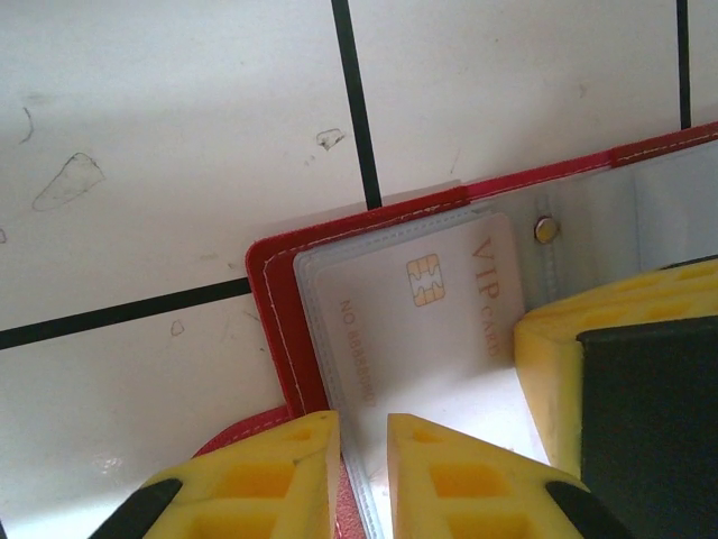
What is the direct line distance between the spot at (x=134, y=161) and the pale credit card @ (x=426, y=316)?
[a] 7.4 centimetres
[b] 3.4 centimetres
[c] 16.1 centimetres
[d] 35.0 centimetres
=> a
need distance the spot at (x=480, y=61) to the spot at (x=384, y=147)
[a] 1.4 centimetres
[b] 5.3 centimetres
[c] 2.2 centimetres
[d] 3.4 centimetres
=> d
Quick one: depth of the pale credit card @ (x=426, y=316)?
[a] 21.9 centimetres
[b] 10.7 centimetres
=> b
